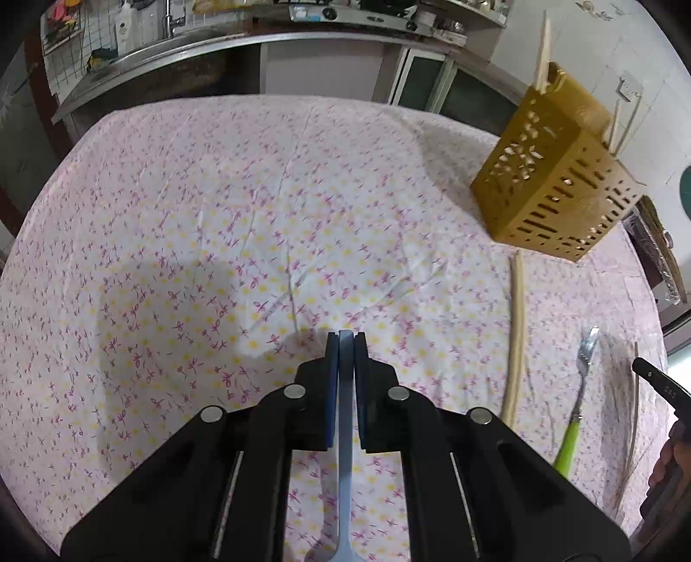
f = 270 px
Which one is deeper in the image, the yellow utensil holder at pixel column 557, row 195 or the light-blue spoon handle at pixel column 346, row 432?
yellow utensil holder
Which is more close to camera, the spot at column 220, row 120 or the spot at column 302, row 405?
spot at column 302, row 405
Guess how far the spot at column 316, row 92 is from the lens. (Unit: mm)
835
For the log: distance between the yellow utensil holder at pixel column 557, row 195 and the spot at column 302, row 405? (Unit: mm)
223
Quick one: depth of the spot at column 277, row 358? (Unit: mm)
132
